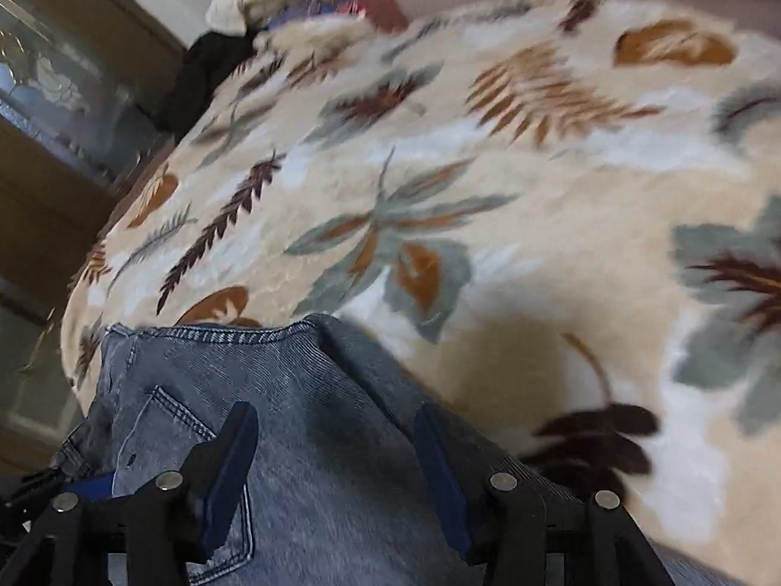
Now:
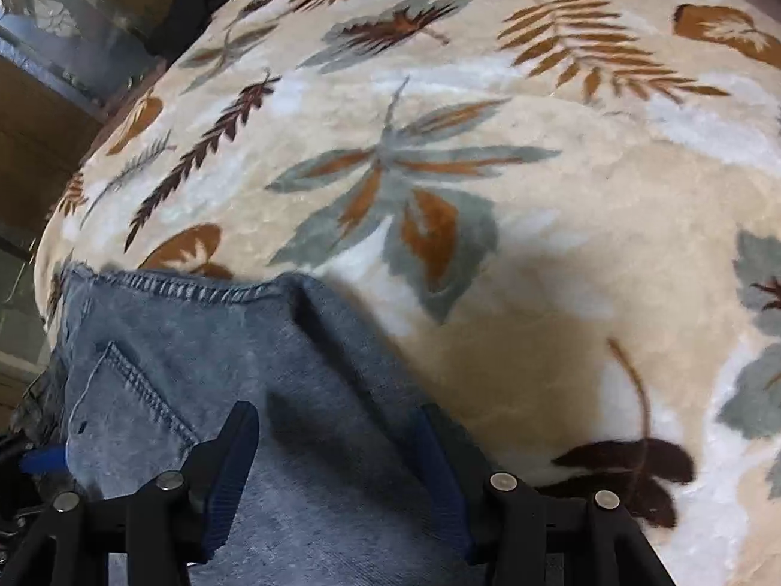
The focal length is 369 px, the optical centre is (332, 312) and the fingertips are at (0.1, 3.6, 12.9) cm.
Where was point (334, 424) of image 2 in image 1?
[355, 426]
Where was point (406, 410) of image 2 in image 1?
[412, 410]
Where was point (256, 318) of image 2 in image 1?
[289, 350]
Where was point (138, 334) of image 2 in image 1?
[183, 376]
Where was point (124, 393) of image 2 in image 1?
[173, 427]
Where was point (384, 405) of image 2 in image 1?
[394, 408]
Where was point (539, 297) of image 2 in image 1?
[507, 312]
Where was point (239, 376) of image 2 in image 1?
[277, 398]
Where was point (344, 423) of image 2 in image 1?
[363, 425]
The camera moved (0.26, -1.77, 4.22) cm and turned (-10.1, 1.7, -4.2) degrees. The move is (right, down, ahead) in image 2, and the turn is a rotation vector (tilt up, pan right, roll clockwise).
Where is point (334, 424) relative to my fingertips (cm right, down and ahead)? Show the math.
Same point in image 1: (355, 426)
Lens distortion: small
Without the rotation = (355, 426) rotated by (10.1, -1.7, 4.2) degrees = (338, 359)
Shift in y = 359 - 424 = -65 px
Pixels from centre = 359 - 312 = 47 px
Depth = (focal length * move down - pixels from centre * move ahead) / shift = (369 * (-1.77) - 47 * 4.22) / (-65) = (-653.13 - 198.34) / (-65) = -851.47 / (-65) = 13.1 cm
Right of the camera = (x - centre x) * depth / focal length = (334 - 332) * 13.1 / 369 = 0.1 cm
Down from the camera = (y - centre y) * depth / focal length = (424 - 312) * 13.1 / 369 = 4.0 cm
From the fingertips = (right, down, depth) - fingertips = (0.1, 4.0, 13.1) - (0.1, 3.6, 12.9) = (0.0, 0.4, 0.2) cm
Would the fingertips close on that exact spot? yes
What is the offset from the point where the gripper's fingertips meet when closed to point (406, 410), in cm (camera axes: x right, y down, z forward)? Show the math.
Same point in image 1: (412, 410)
Lens distortion: small
Without the rotation = (412, 410) rotated by (10.1, -1.7, 4.2) degrees = (394, 347)
Shift in y = 347 - 410 = -63 px
Pixels from centre = 347 - 312 = 35 px
Depth = (focal length * move down - pixels from centre * move ahead) / shift = (369 * (-1.77) - 35 * 4.22) / (-63) = (-653.13 - 147.7) / (-63) = -800.83 / (-63) = 12.7 cm
Right of the camera: about 2.7 cm
Down from the camera: about 3.5 cm
From the fingertips = (right, down, depth) - fingertips = (2.7, 3.5, 12.7) - (0.1, 3.6, 12.9) = (2.6, -0.1, -0.2) cm
Would the fingertips close on that exact spot? maybe
